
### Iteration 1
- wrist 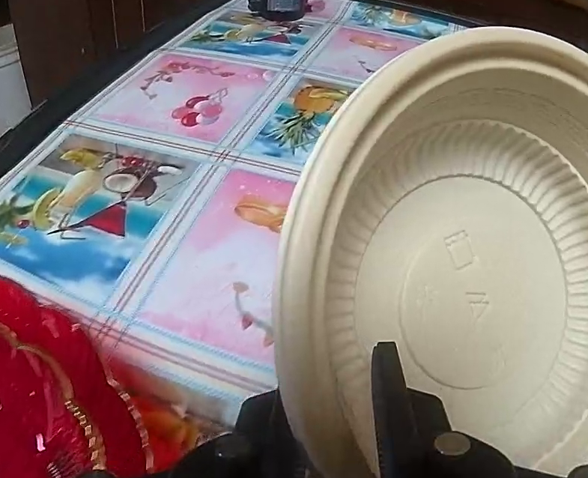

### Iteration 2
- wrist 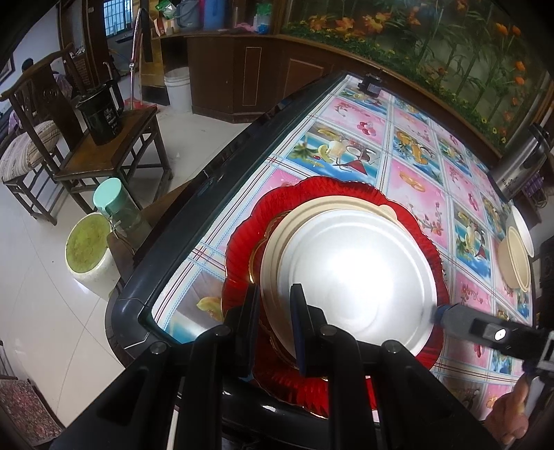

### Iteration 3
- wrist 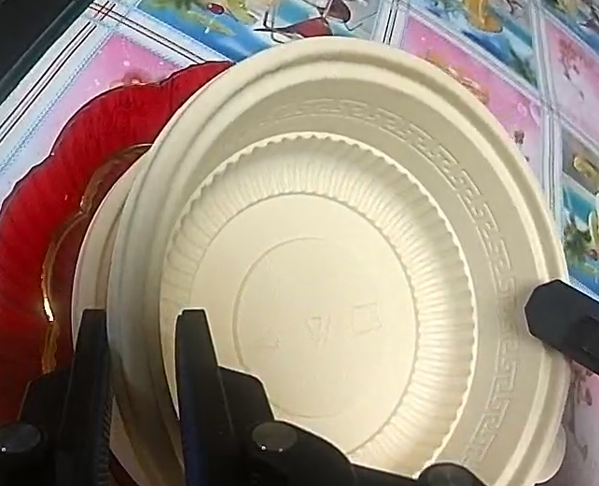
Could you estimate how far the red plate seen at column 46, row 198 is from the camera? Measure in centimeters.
14.2 cm
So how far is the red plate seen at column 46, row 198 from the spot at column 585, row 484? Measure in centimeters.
27.5 cm
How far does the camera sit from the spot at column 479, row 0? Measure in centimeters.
38.9 cm
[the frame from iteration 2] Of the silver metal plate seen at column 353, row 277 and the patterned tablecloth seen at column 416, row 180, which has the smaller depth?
The silver metal plate
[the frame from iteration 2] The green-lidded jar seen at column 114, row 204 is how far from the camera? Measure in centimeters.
24.6 cm
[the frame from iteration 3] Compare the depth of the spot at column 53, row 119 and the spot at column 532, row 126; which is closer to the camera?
The spot at column 53, row 119
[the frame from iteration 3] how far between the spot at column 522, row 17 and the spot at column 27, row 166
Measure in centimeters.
39.1 cm
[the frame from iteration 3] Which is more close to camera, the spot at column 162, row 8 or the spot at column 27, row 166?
The spot at column 27, row 166
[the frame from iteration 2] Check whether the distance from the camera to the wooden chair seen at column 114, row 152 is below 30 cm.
No
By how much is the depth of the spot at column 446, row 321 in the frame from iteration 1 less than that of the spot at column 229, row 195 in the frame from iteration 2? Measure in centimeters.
5.4 cm
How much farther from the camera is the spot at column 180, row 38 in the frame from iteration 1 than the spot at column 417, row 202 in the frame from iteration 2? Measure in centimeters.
17.5 cm
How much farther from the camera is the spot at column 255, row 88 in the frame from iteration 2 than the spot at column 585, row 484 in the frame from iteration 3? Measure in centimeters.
86.3 cm
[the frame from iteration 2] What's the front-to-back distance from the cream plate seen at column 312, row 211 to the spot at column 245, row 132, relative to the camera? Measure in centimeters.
11.7 cm
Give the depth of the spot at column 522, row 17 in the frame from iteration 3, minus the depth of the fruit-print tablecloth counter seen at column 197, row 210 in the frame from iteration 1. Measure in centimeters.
16.2 cm
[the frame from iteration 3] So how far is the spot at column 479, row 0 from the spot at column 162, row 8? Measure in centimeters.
26.0 cm
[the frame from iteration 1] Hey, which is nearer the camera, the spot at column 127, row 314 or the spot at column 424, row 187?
The spot at column 424, row 187
